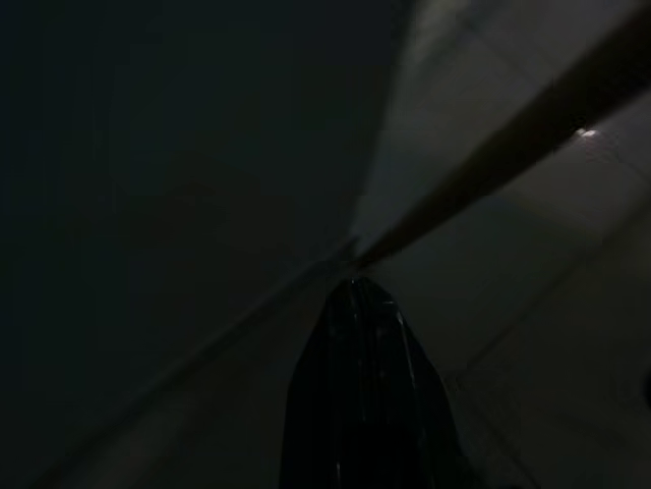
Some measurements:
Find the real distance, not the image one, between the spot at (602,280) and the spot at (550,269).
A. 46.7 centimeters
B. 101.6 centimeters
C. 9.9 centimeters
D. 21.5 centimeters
C
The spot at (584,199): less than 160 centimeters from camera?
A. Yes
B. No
A
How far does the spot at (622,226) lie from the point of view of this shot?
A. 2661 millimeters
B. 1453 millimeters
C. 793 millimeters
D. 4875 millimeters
C
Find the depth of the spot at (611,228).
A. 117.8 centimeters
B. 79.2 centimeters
B
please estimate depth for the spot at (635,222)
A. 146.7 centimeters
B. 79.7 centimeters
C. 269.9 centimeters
B
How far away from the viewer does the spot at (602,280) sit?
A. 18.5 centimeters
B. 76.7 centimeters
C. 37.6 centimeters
B
